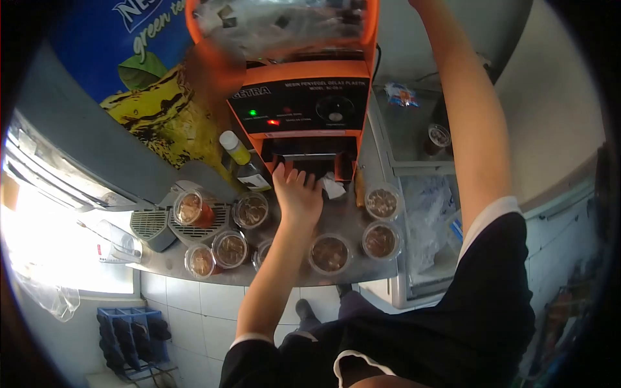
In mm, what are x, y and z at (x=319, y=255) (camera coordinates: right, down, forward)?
(22, 132, 409)

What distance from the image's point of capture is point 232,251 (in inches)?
17.41

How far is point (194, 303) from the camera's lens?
4.011 feet

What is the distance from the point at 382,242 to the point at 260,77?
39.9cm

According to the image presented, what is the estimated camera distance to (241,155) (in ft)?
1.212

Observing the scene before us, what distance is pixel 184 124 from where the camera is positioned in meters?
0.246

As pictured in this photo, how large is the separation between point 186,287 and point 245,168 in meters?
1.446

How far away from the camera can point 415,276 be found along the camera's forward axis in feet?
1.684

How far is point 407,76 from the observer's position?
701 mm

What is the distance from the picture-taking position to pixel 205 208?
1.418 feet

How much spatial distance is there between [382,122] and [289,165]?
0.397 m

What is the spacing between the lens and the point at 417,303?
46.0cm

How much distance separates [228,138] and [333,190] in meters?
0.310

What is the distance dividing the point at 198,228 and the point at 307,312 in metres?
0.964

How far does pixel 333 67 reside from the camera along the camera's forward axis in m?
0.218

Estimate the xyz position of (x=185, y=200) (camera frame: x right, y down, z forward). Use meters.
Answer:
(-0.305, 0.017, 0.423)

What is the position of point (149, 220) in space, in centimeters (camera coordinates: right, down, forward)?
(-54.3, 9.1, 51.0)
